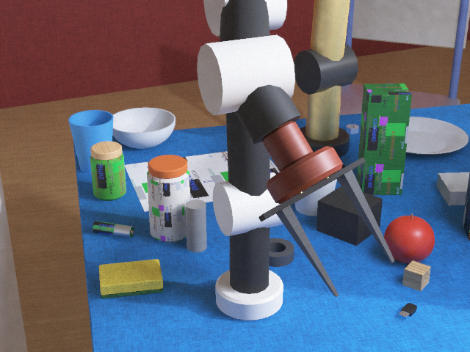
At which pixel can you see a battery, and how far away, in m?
(113, 229), 1.347 m

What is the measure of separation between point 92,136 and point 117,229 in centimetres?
26.7

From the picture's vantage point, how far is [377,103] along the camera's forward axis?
1.409 meters

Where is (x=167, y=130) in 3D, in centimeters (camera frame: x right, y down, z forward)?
(-14.3, -9.6, 166.2)

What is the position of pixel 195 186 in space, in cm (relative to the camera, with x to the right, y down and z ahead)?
(-7.7, 2.1, 152.7)

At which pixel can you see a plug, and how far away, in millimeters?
(407, 311), 1147 millimeters

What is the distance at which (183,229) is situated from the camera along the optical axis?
1.332 metres

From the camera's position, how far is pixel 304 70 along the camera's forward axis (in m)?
1.586

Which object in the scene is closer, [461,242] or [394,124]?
[461,242]

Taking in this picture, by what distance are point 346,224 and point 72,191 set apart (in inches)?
76.53

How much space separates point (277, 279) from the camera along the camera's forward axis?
46.27 inches

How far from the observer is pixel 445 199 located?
4.823 ft

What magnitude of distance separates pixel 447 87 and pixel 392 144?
2846 mm

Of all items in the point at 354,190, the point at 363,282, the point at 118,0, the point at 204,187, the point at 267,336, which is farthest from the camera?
the point at 118,0

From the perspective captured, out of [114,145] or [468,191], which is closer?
[468,191]

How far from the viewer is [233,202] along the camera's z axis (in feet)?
3.478

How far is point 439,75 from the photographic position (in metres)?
4.306

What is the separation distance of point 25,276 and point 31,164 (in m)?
0.870

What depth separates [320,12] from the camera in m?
1.521
